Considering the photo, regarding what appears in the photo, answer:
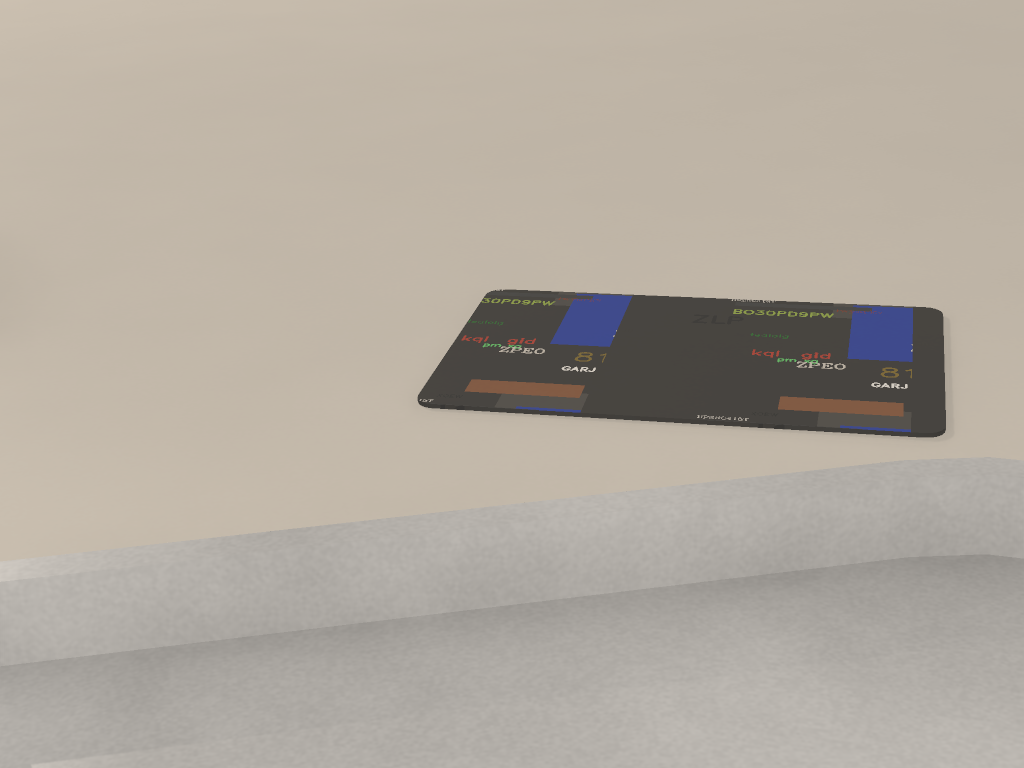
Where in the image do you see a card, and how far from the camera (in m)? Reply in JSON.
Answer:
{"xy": [699, 362], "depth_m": 0.282}

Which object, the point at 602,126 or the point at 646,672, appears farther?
the point at 602,126

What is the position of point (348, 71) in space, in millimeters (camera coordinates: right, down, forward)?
(-50, -96, 500)

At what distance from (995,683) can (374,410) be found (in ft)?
0.39

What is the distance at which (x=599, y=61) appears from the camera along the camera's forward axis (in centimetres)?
49.8

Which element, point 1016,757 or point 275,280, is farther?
point 275,280

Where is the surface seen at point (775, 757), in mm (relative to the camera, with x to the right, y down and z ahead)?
(29, 41, 177)

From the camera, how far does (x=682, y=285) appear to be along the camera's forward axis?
1.046 ft

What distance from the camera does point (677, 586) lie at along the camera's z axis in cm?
21.0

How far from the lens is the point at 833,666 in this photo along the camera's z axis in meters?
0.19

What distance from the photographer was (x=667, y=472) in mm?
246

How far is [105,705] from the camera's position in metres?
0.19

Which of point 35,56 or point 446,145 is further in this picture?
point 35,56

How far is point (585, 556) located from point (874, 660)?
0.124 feet

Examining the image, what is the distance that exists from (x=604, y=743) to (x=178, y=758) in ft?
0.15

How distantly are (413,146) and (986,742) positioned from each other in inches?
10.72

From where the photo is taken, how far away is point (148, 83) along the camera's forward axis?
19.54 inches

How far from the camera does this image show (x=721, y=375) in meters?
0.28
